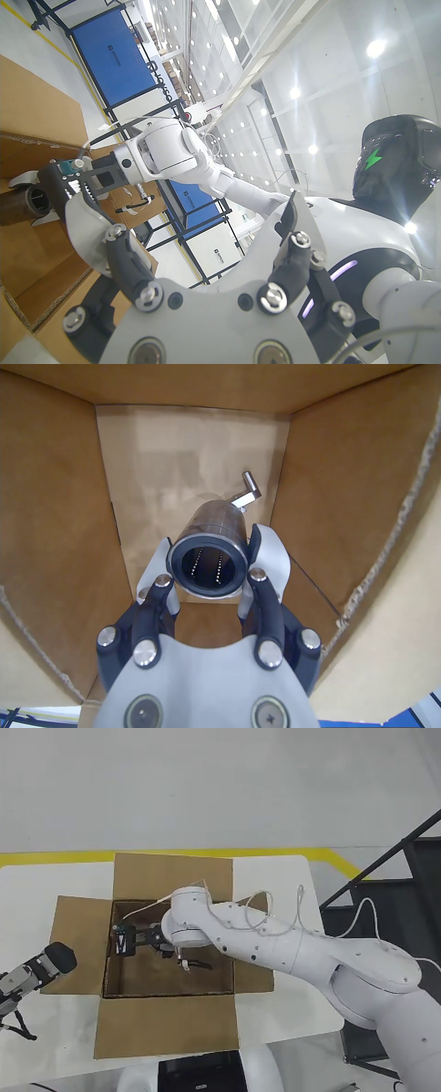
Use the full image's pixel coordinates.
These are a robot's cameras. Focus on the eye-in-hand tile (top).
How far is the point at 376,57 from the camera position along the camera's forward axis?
2.313 meters

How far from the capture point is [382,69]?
233.6cm

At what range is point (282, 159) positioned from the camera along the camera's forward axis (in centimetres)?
511.4

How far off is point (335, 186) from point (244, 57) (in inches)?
169.81

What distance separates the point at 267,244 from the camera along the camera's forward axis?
39.7 centimetres

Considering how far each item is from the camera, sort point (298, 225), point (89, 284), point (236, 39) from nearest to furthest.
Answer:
1. point (298, 225)
2. point (89, 284)
3. point (236, 39)

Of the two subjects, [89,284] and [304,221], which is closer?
[304,221]

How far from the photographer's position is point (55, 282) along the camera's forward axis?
24.4 centimetres

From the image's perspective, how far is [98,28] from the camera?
2477mm

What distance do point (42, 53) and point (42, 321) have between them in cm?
275.6

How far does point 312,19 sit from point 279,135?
8.928ft

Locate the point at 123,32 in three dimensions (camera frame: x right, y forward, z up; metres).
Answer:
(-1.460, 2.559, 2.535)

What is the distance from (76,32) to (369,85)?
16.546ft

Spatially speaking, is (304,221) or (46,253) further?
(46,253)

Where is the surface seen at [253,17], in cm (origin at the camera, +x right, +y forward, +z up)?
(99.9, 360.9, 394.5)

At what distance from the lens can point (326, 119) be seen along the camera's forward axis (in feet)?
11.969

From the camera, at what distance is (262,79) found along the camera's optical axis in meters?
4.596

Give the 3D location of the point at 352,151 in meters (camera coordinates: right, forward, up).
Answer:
(3.050, 3.402, 0.738)

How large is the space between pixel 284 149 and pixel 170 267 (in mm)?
4555

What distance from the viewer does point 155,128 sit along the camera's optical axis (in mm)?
281

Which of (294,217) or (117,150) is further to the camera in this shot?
(117,150)

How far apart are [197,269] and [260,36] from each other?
5.572 metres

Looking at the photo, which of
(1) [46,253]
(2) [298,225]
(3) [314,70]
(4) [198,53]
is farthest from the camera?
(4) [198,53]
